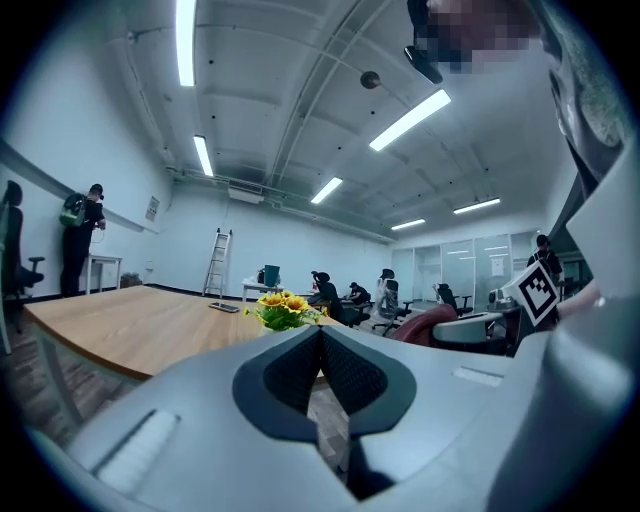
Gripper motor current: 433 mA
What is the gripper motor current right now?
The gripper motor current is 433 mA.
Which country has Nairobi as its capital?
Nairobi is the capital of Kenya.
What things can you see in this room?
I can see a wooden table, yellow flowers, a phone-like object, a ladder, office chairs, several people and a gripper.
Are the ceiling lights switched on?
Yes, the ceiling lights are on.
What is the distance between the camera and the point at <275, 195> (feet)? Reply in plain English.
Its depth is about 14.0 ft.
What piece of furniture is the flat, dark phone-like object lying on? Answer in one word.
Table
